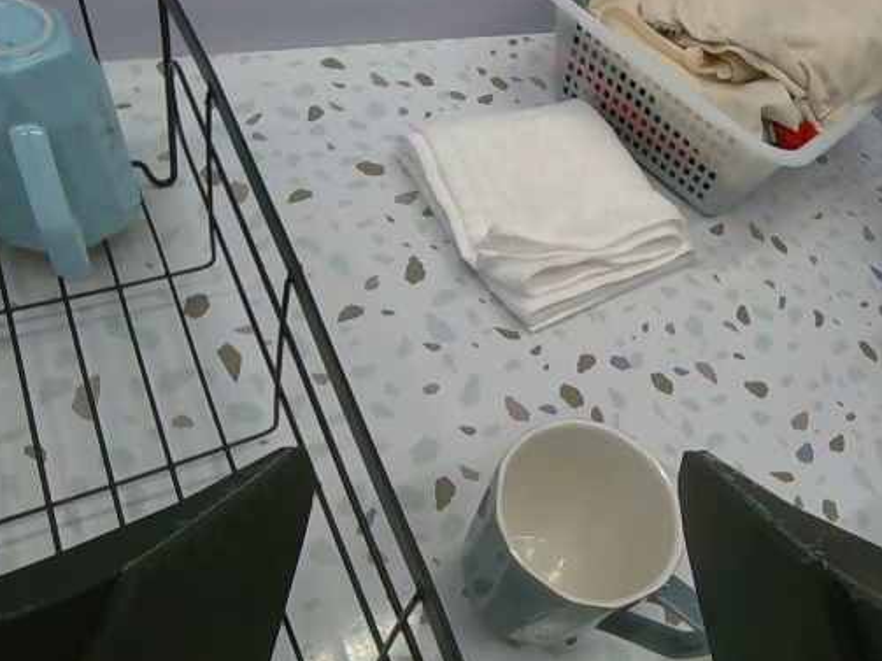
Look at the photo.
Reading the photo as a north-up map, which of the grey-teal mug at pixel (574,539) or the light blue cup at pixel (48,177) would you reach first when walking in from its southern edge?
the grey-teal mug
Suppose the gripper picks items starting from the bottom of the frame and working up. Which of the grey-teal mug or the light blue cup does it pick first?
the grey-teal mug
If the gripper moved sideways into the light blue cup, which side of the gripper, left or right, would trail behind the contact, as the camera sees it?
right
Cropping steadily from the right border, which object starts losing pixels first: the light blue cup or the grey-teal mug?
the grey-teal mug
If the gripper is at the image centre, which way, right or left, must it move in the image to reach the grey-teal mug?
right
